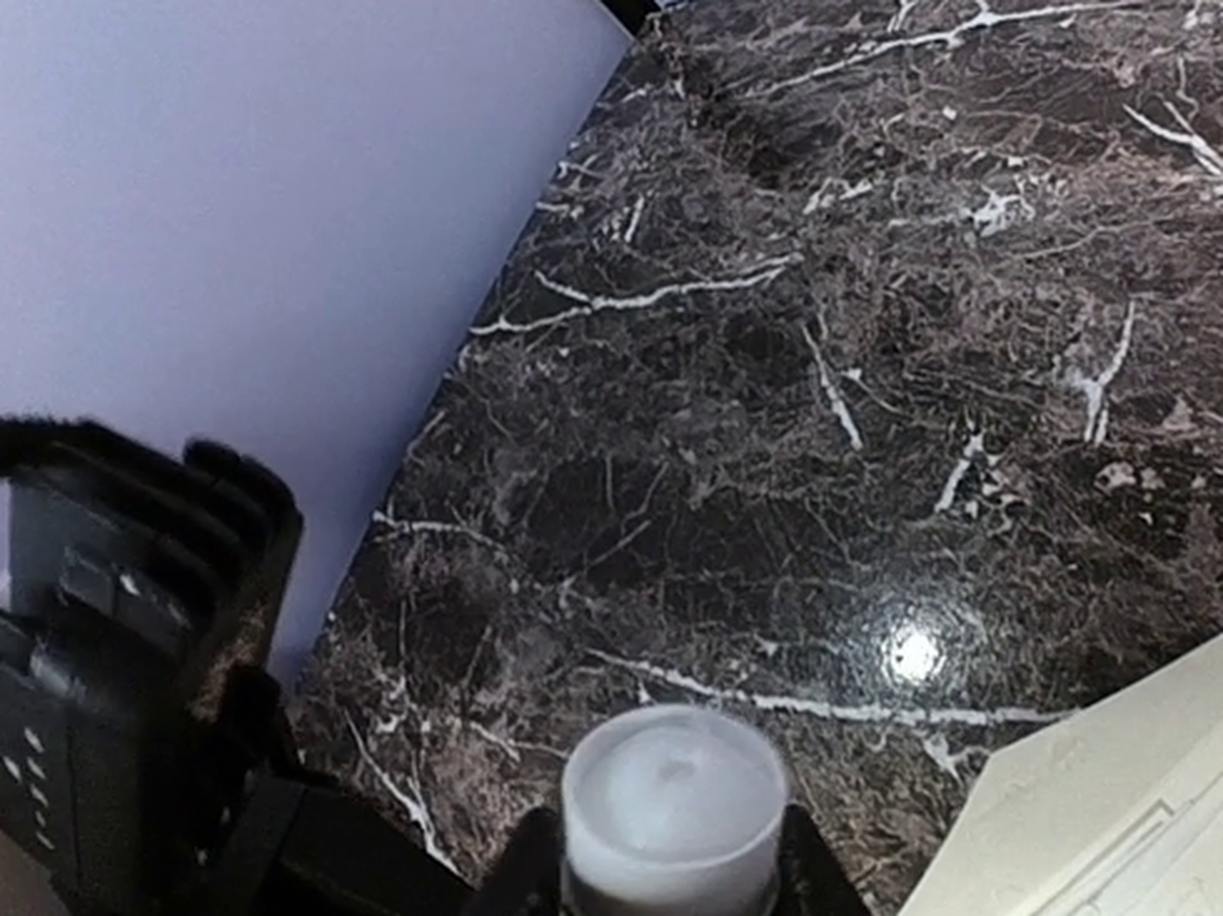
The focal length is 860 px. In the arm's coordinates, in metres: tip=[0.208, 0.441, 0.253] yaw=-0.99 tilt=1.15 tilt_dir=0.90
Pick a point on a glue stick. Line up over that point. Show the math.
Glue stick: at (675, 792)
Where the gripper would land: (664, 843)
Offset right in the image: about 0.014 m
Offset up in the image: about 0.003 m
Image right, in the arm's axes = (cos(yaw), sin(yaw)) = (cos(-0.99), sin(-0.99)) = (0.549, -0.836)
Image up, in the arm's axes = (-sin(yaw), cos(yaw)) = (0.836, 0.549)
Move = offset right * image right + offset up * image up = 0.014 * (0.549, -0.836) + 0.003 * (0.836, 0.549) = (0.010, -0.010) m
New position = tip + move = (0.208, 0.441) + (0.010, -0.010) = (0.218, 0.431) m
Length of the move = sqrt(0.010^2 + (-0.010)^2) = 0.014 m
Lined up before the move (within 0.02 m)? 0.014 < 0.02, so yes
